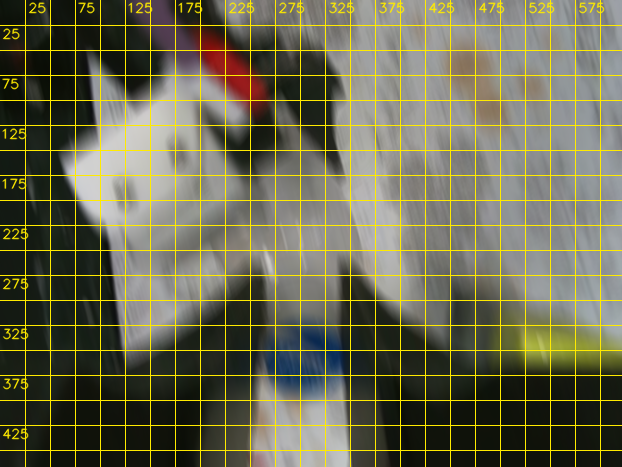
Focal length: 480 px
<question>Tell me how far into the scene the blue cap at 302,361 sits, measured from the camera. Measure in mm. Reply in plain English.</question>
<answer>I'd say 136 mm.</answer>
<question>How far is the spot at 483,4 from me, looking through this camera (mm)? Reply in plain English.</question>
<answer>It's about 396 mm away.</answer>
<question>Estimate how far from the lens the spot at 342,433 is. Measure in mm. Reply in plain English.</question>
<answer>About 417 mm from the camera.</answer>
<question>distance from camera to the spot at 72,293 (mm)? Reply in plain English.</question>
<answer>That's 446 mm.</answer>
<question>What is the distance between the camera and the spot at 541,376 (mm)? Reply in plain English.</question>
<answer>I'd say 34 mm.</answer>
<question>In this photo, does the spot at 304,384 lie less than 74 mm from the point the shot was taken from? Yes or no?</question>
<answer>No.</answer>
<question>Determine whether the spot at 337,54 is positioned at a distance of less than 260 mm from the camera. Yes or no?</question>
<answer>No.</answer>
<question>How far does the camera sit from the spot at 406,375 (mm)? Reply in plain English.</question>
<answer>Estimated at 69 mm.</answer>
